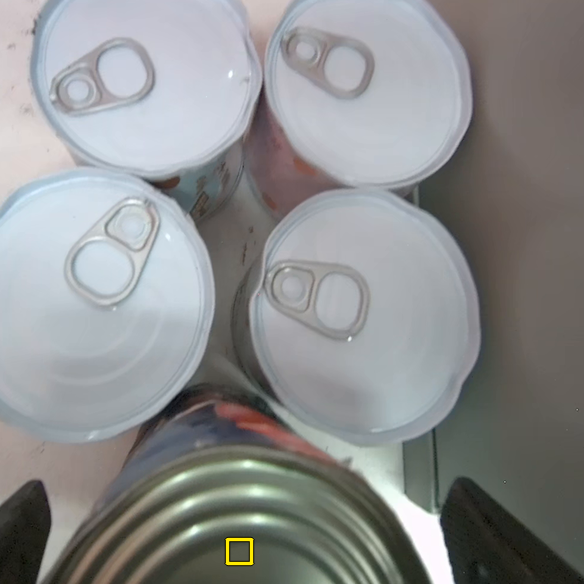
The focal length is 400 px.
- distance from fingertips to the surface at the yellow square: 1.0 in.
